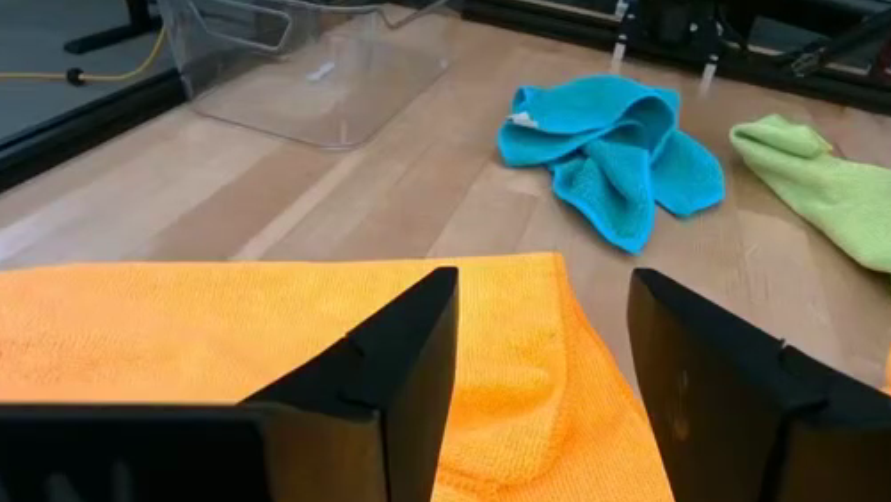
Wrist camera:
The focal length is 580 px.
In the wrist camera's image, what's the vertical gap between the orange towel seen at [184, 333] and the gripper's pointing direction?
Answer:
94 millimeters down.
How far apart sideways are the gripper tips and the cloth seen at [591, 129], and in what direction?
Answer:
62 millimeters right.
how far do I still have to push forward to be even with the cloth seen at [591, 129]
Answer:
Around 341 millimeters.
Estimate how far the orange towel seen at [184, 333] sits to the left or right of the gripper tips.
Answer:
154 millimeters left.
remaining end effector advance to the orange towel seen at [184, 333]?
Answer:
Around 129 millimeters.
